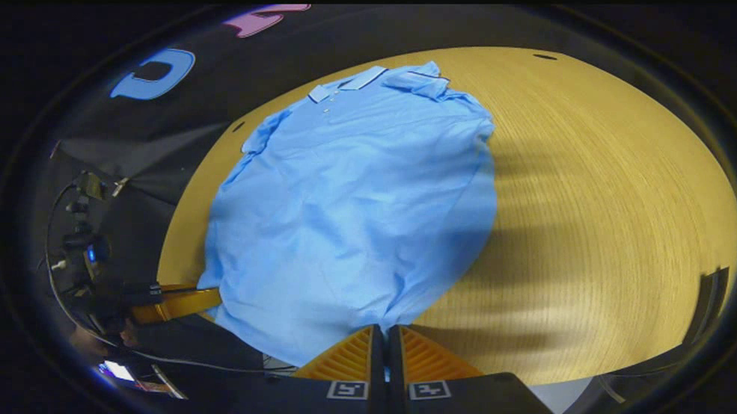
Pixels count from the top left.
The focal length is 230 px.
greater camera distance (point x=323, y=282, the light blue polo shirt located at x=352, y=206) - the light blue polo shirt located at x=352, y=206
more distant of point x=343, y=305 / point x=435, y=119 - point x=435, y=119
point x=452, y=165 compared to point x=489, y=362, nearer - point x=489, y=362
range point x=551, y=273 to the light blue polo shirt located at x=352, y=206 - 18 cm
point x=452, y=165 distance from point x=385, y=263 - 12 cm
